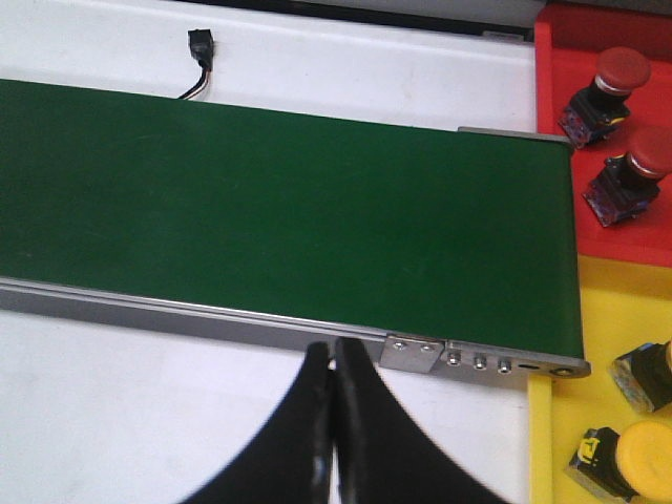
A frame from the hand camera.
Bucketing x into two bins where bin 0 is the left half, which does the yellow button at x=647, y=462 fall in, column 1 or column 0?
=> column 1
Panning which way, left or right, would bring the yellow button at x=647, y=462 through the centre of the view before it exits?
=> right
